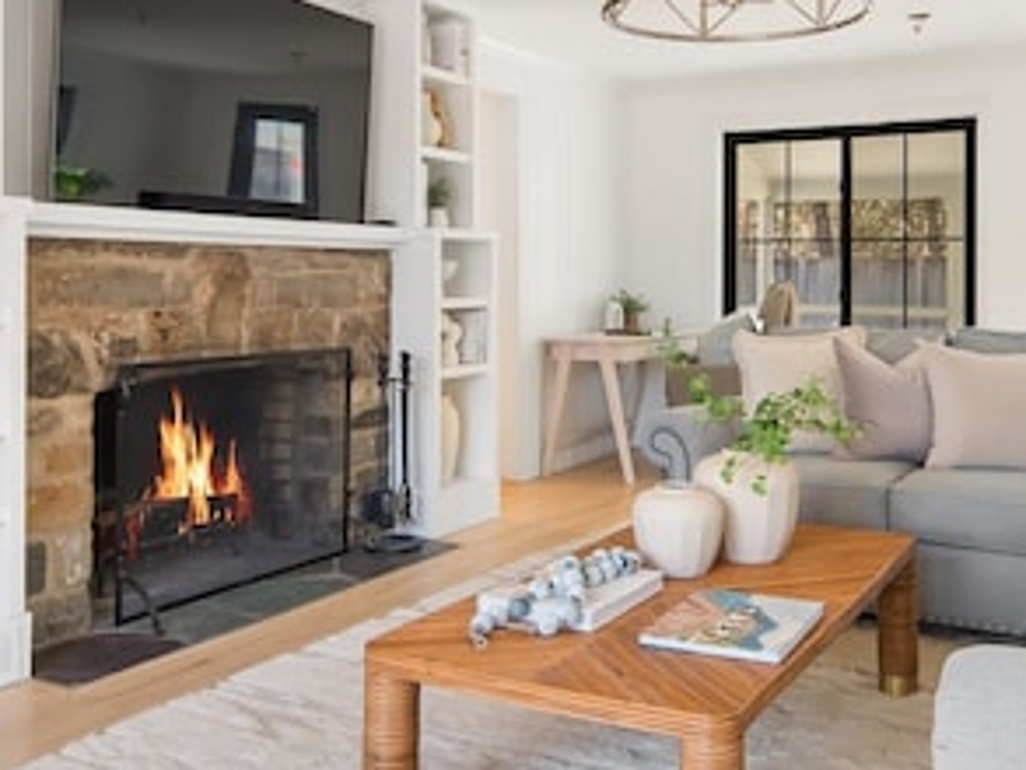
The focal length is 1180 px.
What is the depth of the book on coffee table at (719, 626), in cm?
217.0
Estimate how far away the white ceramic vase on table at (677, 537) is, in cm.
255.3
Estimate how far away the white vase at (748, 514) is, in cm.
265.8
